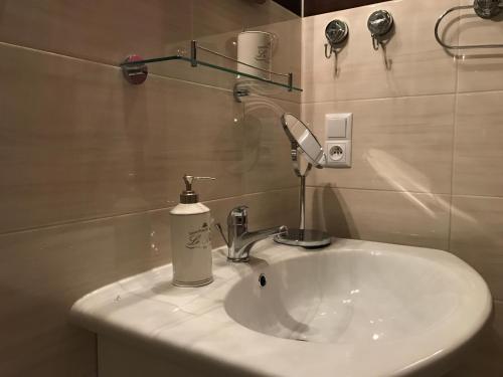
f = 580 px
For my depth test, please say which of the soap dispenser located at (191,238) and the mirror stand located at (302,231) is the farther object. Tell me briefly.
The mirror stand is the farther one.
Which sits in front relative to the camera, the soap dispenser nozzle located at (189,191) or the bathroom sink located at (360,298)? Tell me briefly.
It looks like the soap dispenser nozzle is nearer.
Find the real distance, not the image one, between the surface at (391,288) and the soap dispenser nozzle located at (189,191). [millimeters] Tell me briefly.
About 489 millimetres.
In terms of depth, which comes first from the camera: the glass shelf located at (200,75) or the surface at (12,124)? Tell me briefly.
That's the surface at (12,124).
